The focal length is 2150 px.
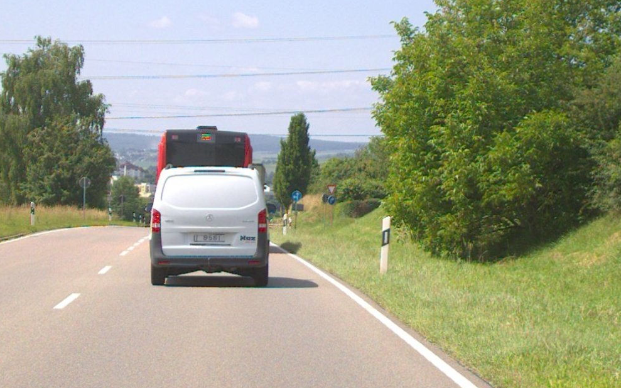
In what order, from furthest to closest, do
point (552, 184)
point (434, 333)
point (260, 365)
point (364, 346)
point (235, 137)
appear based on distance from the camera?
1. point (235, 137)
2. point (552, 184)
3. point (434, 333)
4. point (364, 346)
5. point (260, 365)

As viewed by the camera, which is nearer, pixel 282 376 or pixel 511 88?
pixel 282 376

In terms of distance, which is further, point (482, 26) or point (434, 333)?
point (482, 26)

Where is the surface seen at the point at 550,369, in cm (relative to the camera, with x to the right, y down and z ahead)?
(191, 139, 1716)

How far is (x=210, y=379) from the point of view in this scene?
17.0 metres

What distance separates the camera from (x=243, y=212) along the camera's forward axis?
3268 centimetres

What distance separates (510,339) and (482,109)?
1225 inches

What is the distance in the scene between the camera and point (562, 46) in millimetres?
49119

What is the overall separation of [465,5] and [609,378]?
38.2 m

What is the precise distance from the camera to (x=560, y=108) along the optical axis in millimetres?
51113

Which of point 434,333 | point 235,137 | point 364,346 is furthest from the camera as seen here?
point 235,137

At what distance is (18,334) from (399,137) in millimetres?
31203

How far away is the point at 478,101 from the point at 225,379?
33879mm

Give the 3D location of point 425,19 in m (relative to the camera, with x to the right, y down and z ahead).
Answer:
(2.81, -4.23, 52.65)

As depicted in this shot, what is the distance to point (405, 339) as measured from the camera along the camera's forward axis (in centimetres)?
2135

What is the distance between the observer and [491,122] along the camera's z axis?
49.6 metres

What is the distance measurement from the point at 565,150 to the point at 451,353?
29646 millimetres

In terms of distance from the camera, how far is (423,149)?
50.8 m

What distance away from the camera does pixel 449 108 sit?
2000 inches

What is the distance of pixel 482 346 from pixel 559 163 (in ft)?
99.7

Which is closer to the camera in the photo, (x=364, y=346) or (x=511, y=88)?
(x=364, y=346)

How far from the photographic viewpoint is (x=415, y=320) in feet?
81.0

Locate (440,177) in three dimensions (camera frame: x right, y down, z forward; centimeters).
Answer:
(305, -37, 5054)
